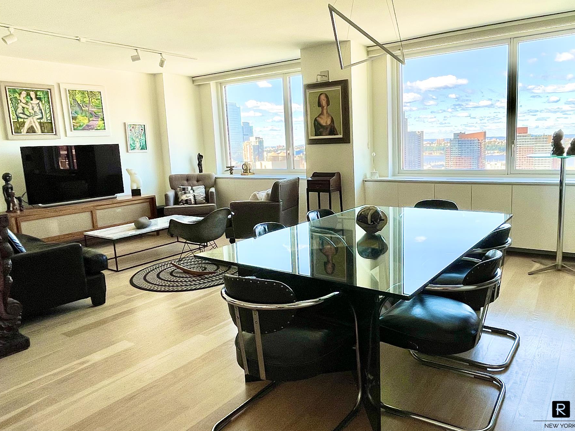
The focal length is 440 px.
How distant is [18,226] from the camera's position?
204 inches

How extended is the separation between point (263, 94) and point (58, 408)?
5723 millimetres

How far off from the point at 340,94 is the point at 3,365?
14.4 feet

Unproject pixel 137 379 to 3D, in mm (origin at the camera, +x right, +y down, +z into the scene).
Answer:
(-884, 965, 2564)

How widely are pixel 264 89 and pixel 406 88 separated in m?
2.38

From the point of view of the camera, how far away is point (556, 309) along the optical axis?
329 cm

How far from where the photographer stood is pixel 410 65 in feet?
18.6

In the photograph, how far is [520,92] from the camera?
490cm

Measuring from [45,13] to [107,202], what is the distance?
9.12 ft

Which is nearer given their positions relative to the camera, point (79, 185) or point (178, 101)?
point (79, 185)

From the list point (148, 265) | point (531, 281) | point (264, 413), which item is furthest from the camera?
point (148, 265)

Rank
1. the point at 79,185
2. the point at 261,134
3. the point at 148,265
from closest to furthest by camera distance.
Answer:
the point at 148,265, the point at 79,185, the point at 261,134

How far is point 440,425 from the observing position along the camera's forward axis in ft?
6.58

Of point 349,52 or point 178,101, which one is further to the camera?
point 178,101

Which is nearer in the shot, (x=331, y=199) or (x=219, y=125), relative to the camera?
(x=331, y=199)

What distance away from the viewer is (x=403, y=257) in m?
2.19

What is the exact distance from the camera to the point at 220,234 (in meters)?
4.76

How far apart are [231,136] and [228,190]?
3.58ft

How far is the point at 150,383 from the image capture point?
98.7 inches

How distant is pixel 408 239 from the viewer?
2579 millimetres

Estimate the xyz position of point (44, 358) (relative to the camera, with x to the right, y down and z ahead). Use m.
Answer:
(-1.61, 0.95, 2.88)

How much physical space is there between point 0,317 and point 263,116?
505cm

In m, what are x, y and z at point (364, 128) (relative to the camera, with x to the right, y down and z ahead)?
(1.01, -1.14, 5.75)
